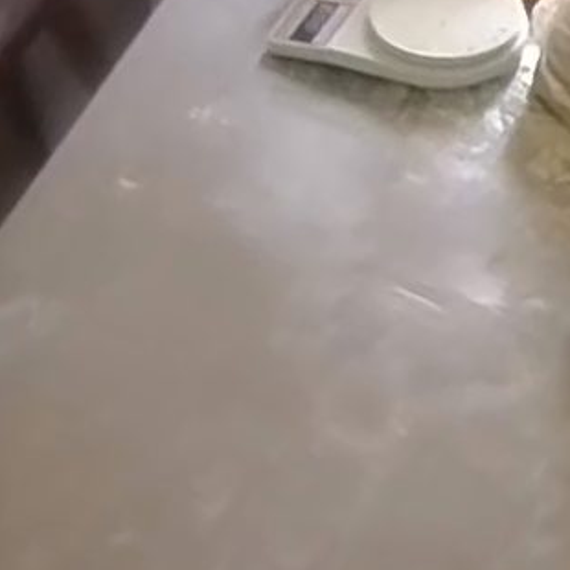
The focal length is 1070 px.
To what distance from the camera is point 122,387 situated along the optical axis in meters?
0.760

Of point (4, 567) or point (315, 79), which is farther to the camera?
point (315, 79)

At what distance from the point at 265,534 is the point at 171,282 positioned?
8.90 inches

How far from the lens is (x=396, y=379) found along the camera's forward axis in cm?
75.6

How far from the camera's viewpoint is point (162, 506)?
700mm

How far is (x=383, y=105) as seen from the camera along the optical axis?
94.6 centimetres

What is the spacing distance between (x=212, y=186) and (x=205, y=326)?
0.482ft

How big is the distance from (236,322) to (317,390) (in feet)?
0.283

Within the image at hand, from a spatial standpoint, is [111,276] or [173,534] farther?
[111,276]

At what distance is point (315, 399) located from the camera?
2.456 ft

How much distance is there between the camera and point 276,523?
687 mm

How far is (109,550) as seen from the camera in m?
0.679

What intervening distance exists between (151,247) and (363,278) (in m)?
0.165

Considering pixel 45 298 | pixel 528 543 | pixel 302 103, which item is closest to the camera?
pixel 528 543

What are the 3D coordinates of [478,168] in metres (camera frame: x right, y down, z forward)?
(0.159, -0.095, 0.879)

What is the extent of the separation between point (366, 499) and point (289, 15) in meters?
0.500

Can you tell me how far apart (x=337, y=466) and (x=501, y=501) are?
113 mm

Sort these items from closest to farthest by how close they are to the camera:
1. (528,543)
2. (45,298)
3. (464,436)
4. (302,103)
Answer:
(528,543) → (464,436) → (45,298) → (302,103)

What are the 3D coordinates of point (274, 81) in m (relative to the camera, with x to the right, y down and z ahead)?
(-0.008, -0.179, 0.982)

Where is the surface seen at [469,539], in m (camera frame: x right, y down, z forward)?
(0.115, 0.159, 0.654)

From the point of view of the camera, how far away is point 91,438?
0.729 metres

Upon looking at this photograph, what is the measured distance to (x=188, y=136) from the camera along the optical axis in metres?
0.934

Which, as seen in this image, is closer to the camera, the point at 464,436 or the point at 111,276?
the point at 464,436
